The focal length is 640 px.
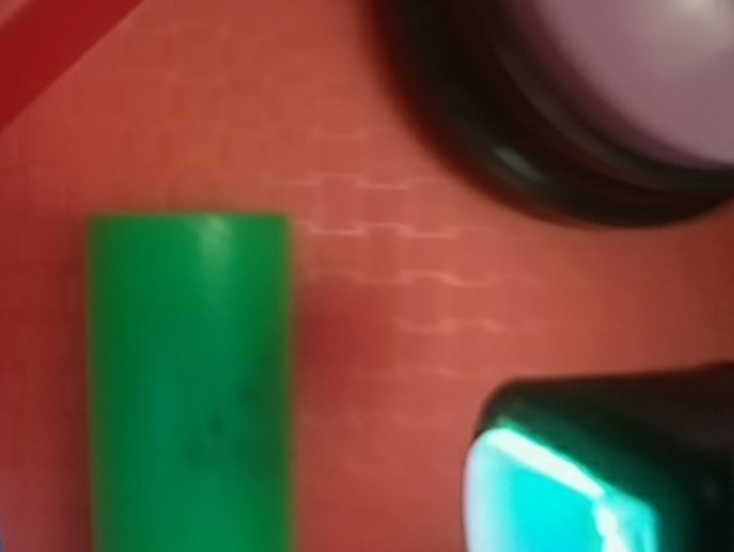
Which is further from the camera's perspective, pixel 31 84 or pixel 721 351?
pixel 721 351

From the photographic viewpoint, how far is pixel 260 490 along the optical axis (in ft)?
0.258

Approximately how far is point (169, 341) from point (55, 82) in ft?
0.156

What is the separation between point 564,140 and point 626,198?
17 millimetres

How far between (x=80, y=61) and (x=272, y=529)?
0.241ft

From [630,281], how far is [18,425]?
107mm

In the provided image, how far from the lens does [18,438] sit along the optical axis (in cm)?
9.1

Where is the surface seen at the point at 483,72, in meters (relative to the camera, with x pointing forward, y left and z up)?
(0.095, -0.017, 0.029)

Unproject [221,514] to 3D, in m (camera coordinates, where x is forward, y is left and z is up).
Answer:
(0.076, 0.017, -0.029)

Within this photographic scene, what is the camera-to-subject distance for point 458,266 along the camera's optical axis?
0.111m

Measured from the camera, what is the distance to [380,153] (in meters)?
0.106

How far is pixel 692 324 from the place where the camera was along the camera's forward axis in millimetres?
126

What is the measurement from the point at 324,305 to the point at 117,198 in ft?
0.122

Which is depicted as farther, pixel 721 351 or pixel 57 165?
pixel 721 351

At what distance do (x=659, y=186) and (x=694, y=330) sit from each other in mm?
38

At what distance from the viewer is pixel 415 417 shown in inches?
4.36

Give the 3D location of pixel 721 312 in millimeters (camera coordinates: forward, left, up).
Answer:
(128, -66, -7)

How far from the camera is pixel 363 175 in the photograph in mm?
106

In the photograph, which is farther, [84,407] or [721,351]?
[721,351]

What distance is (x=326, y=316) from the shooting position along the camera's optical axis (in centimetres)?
10.5

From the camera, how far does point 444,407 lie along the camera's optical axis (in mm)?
112
